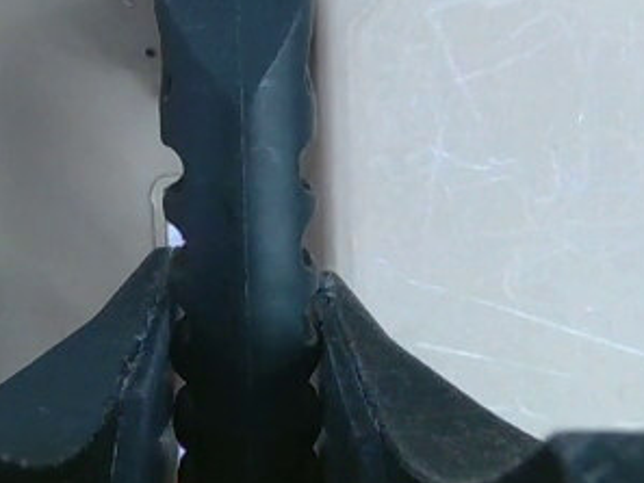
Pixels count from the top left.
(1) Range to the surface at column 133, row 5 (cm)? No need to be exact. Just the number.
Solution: 15
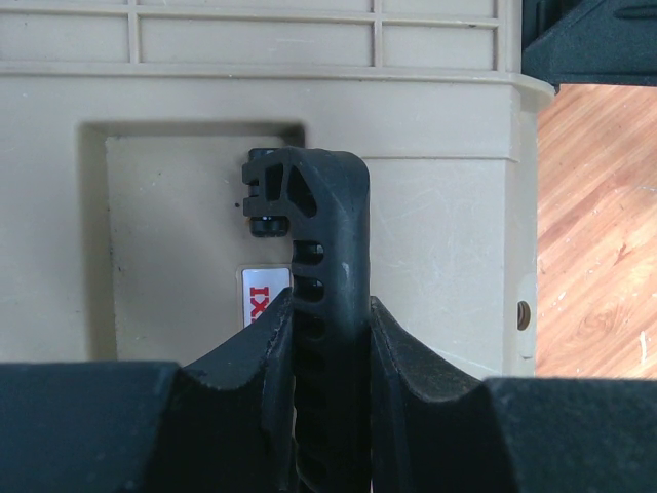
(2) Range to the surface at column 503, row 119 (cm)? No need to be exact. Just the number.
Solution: 15
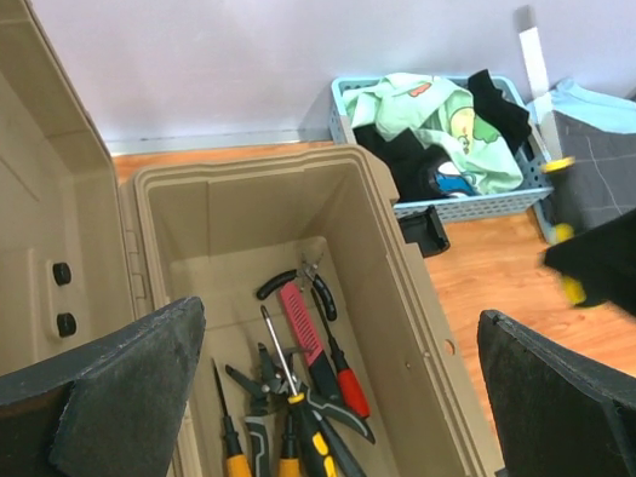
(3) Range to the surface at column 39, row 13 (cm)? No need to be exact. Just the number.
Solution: 47
